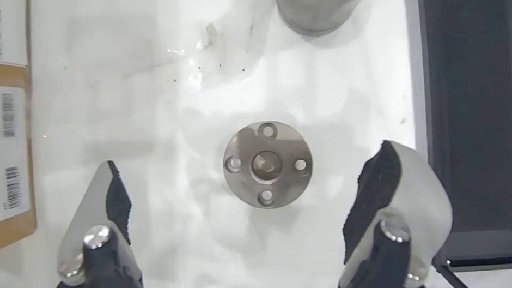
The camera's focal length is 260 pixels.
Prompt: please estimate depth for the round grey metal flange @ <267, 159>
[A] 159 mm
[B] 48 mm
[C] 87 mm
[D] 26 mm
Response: [A] 159 mm

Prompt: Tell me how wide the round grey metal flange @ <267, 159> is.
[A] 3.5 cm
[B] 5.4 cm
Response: [B] 5.4 cm

